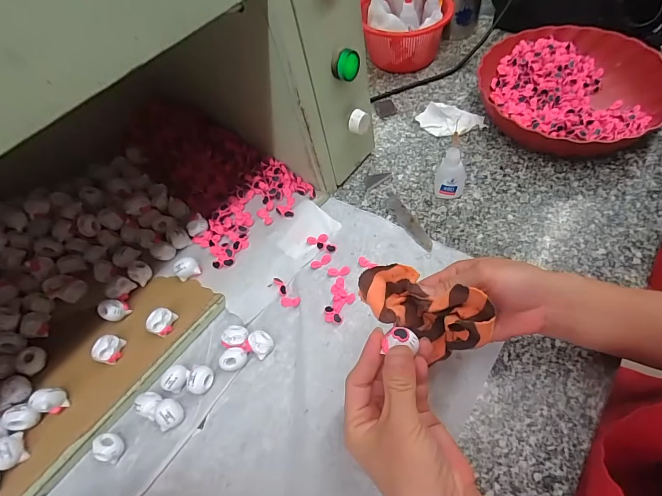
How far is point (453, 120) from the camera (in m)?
0.501
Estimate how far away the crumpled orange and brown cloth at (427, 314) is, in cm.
26.8
